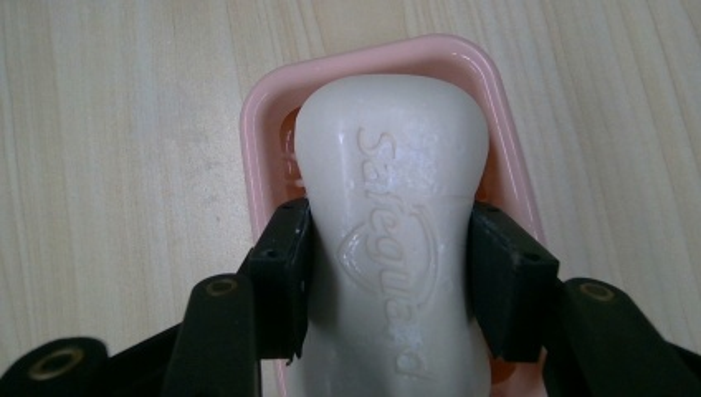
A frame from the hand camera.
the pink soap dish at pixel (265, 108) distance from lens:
11.6 cm
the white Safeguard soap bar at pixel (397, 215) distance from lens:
7.2 cm
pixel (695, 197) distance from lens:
13.3 cm
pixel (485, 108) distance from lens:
11.3 cm
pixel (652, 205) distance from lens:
13.4 cm
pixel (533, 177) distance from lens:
13.9 cm
